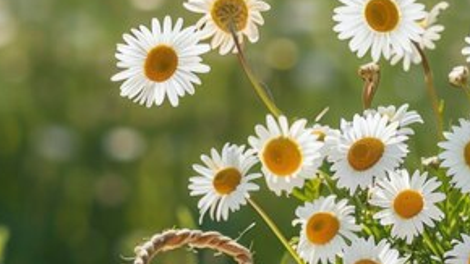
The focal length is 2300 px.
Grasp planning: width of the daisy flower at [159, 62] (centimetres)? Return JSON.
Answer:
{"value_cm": 3.9}
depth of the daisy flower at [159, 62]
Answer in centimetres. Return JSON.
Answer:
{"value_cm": 97.8}
